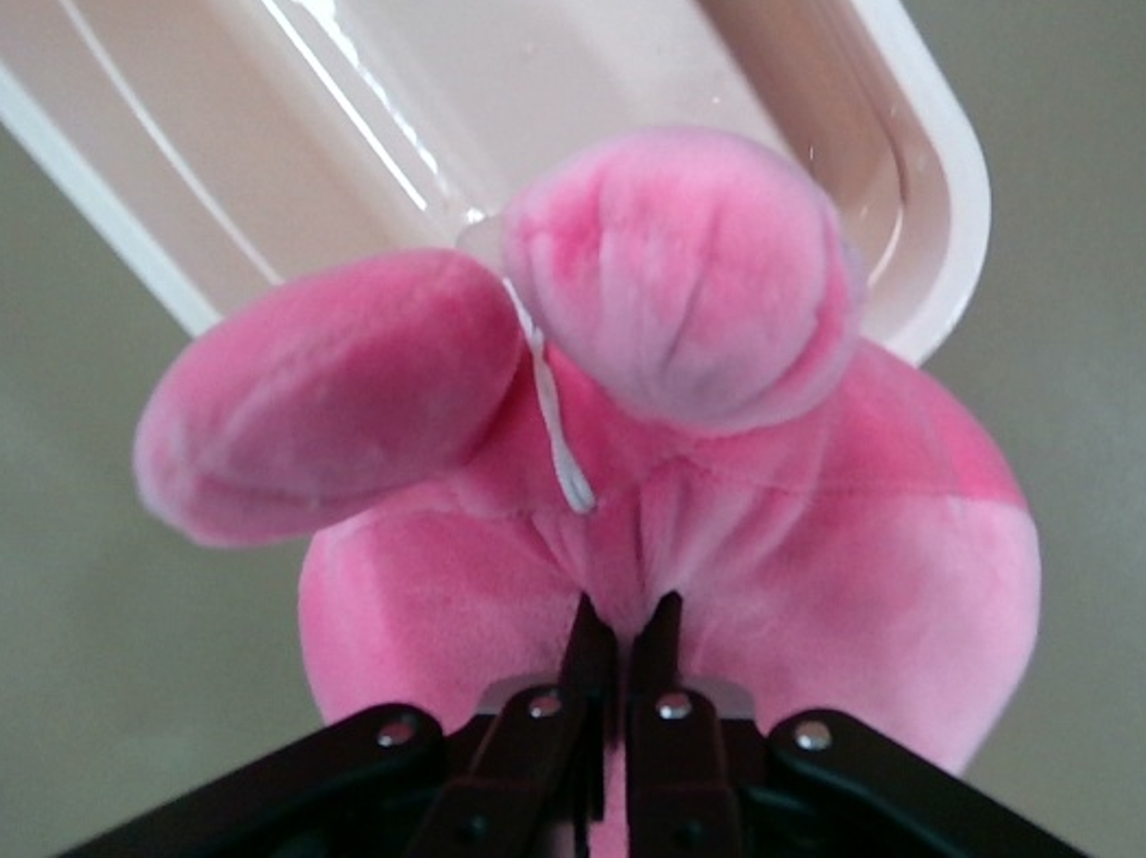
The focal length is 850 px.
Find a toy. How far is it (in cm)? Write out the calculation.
Location: (702, 438)
Edge pixels: (155, 395), (1004, 464)
Size in pixels = √((1004 - 155)² + (464 - 395)²) = 852 px
Real size ≈ 16.0 cm
Depth = focal length × real size / size in pixels = 850 × 16.0 / 852 = 16.0 cm
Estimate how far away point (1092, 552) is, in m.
0.447
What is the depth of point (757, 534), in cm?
15.7
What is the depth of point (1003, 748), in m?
0.488
